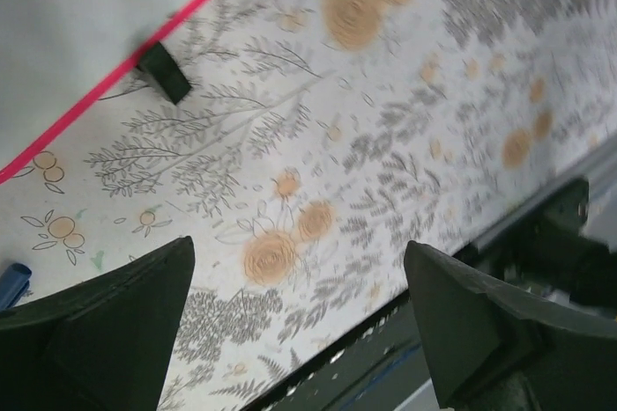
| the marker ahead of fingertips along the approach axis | 0.010 metres |
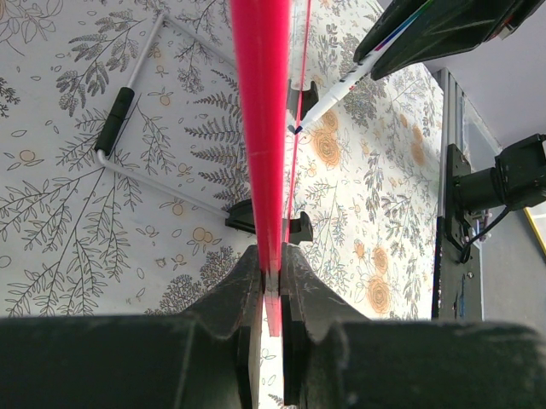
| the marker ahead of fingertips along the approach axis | 0.128 metres |
